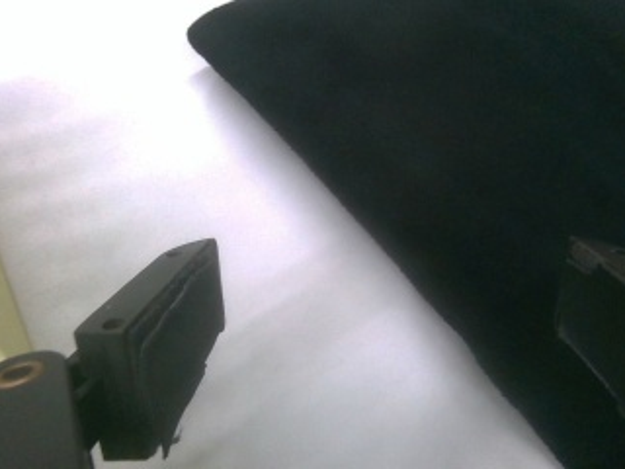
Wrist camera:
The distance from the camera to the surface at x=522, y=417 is 13.2 centimeters.
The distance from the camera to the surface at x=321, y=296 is 14.6 centimeters.
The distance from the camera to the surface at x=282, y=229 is 15.4 centimeters.
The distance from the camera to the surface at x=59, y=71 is 17.6 centimeters.
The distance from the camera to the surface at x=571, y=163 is 15.7 centimeters.
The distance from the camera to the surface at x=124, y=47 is 18.1 centimeters.
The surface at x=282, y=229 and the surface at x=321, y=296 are 2.8 centimeters apart.
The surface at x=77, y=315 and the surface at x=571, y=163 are 18.5 centimeters apart.
